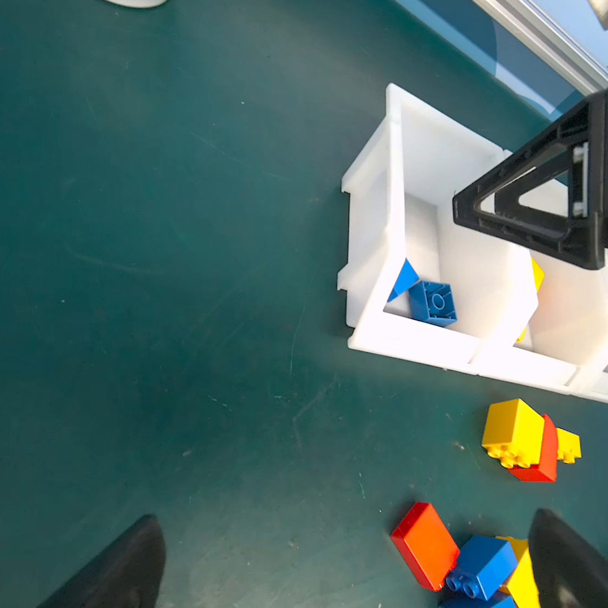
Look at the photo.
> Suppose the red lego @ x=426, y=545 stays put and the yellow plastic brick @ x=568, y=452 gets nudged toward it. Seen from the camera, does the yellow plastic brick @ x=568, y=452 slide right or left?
left
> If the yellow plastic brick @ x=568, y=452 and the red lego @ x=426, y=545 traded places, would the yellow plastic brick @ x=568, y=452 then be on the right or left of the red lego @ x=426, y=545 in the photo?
left
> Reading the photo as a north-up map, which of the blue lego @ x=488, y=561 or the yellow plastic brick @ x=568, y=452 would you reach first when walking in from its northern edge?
the yellow plastic brick
